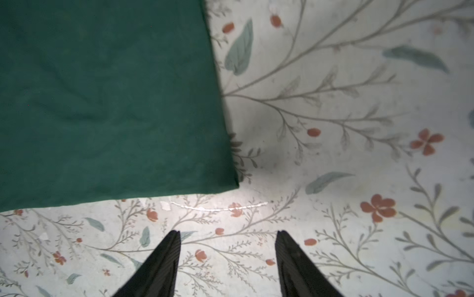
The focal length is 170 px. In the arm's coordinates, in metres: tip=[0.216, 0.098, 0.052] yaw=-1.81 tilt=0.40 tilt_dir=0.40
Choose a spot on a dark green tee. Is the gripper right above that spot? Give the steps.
Dark green tee: pixel (112, 127)
Where the gripper would land: (240, 203)
Gap right in the image: about -0.112 m
Gap up in the image: about 0.057 m
Image right, in the arm's axes = (cos(yaw), sin(yaw)) = (cos(-1.81), sin(-1.81)) = (-0.237, -0.972)
Image up, in the arm's axes = (-sin(yaw), cos(yaw)) = (0.972, -0.237)
Move = gap right * image right + gap up * image up = -0.112 * (-0.237, -0.972) + 0.057 * (0.972, -0.237) = (0.082, 0.095) m
Goal = tip + move = (0.216, 0.098) + (0.082, 0.095) = (0.298, 0.193) m
Length of the move = sqrt(0.082^2 + 0.095^2) = 0.125 m
Lined up (within 0.02 m)? 0.125 >= 0.02, so no
